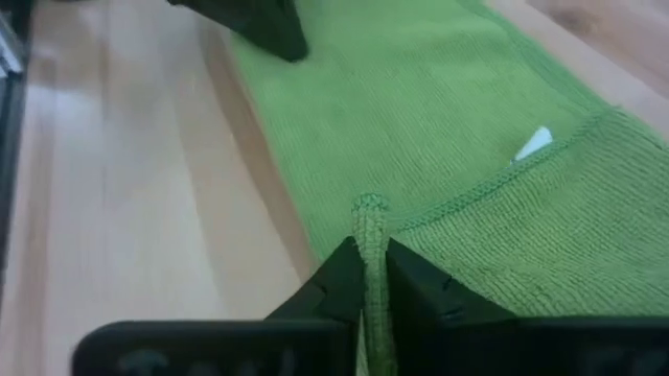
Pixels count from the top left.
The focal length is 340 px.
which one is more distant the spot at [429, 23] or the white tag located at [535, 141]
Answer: The spot at [429, 23]
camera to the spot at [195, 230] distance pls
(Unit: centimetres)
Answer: 15.5 centimetres
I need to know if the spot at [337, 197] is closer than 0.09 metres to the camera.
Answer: No
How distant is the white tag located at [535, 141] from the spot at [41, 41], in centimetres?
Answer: 34.7 centimetres
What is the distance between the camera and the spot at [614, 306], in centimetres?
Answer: 10.6 centimetres
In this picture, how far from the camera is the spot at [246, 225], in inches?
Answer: 6.0 inches
